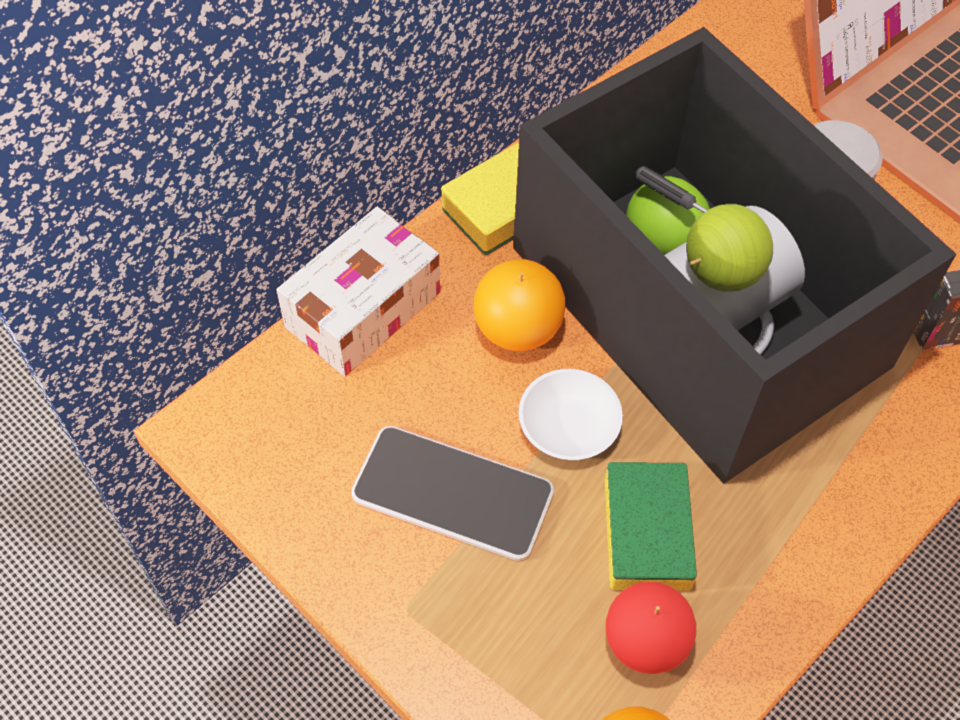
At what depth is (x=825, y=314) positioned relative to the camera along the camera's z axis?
1.150 m

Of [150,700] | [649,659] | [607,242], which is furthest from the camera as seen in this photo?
[150,700]

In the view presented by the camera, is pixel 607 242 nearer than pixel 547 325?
Yes

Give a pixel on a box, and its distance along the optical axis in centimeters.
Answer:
(360, 290), 108.9 centimeters

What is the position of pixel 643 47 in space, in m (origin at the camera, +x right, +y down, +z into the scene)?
(0.172, -0.328, 1.329)

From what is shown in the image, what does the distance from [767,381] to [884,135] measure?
1.473 feet

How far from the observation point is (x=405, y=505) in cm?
104.2

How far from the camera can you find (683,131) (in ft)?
3.921

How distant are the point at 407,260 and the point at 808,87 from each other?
0.486 m

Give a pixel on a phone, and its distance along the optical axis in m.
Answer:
[453,492], 1.049 m

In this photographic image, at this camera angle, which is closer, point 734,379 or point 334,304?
point 734,379

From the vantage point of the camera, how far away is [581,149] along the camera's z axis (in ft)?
3.635

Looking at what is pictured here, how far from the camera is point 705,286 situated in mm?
1046

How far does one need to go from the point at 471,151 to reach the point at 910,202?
0.594 m

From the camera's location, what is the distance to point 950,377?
1.122 m

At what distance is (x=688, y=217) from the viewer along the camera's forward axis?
3.678 feet

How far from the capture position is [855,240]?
1.058 metres

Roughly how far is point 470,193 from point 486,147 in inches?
18.90

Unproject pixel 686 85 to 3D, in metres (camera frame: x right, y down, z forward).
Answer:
(0.185, -0.246, 1.137)
